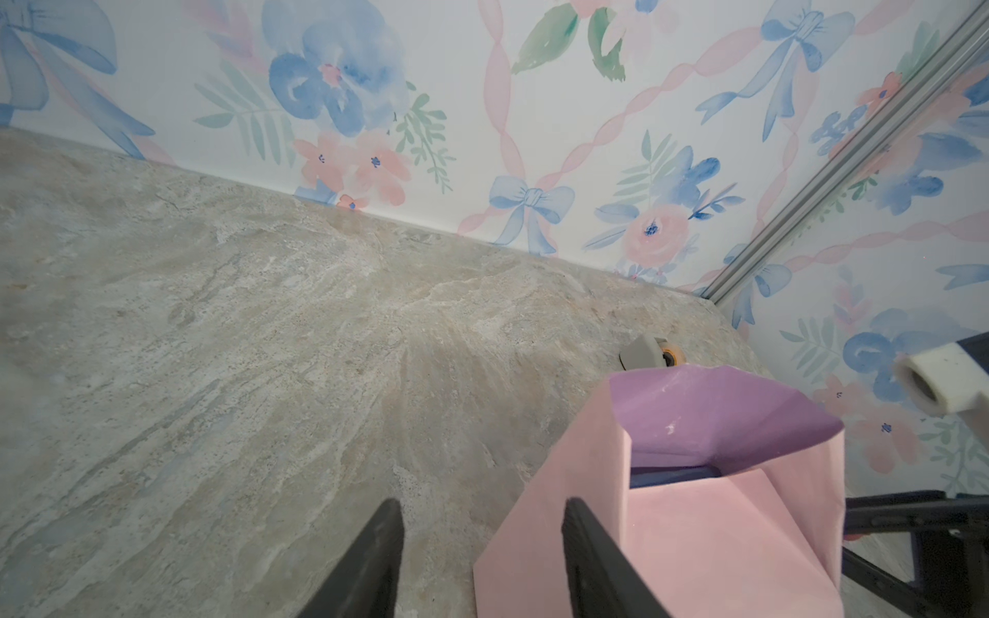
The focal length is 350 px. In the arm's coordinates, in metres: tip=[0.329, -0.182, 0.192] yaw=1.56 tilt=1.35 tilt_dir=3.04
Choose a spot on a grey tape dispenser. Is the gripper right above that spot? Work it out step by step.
Grey tape dispenser: pixel (645, 353)
Going straight down, the gripper lands: below the image
Offset right in the image ≈ 0.270 m
Offset up in the image ≈ 0.266 m
Image right, in the arm's axes = (cos(yaw), sin(yaw)) = (cos(1.56), sin(1.56)) = (0.011, 1.000)
Image up, in the arm's axes = (-sin(yaw), cos(yaw)) = (-1.000, 0.011)
Move = offset right · image right + offset up · image up = 0.270 · (0.011, 1.000) + 0.266 · (-1.000, 0.011) = (-0.263, 0.273) m
New position = tip + move = (0.329, -0.182) + (-0.263, 0.273) = (0.066, 0.091) m
Distance to move = √((-0.263)² + 0.273²) = 0.379 m
Lined up (within 0.02 m)? 0.379 ≥ 0.02, so no
